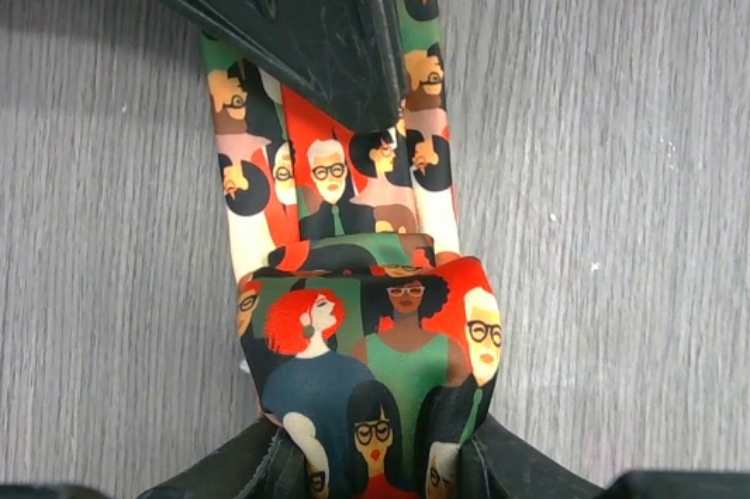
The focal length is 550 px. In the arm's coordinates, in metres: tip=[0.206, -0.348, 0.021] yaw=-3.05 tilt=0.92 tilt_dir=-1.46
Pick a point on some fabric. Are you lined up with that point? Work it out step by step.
Fabric: pixel (369, 325)
Going straight down, the gripper lands at: (381, 392)
Offset right in the picture: about -0.002 m
Offset up in the picture: about 0.015 m
Picture right, in the arm's axes = (cos(yaw), sin(yaw)) = (cos(-3.05), sin(-3.05)) = (-0.996, -0.091)
Picture up, in the arm's axes = (-sin(yaw), cos(yaw)) = (0.091, -0.996)
Move = offset right * picture right + offset up * picture up = -0.002 * (-0.996, -0.091) + 0.015 * (0.091, -0.996) = (0.003, -0.015) m
Target = tip + move = (0.206, -0.348) + (0.003, -0.015) = (0.209, -0.363) m
Distance to move = sqrt(0.003^2 + (-0.015)^2) = 0.015 m
Lined up (within 0.02 m)? 0.015 < 0.02, so yes
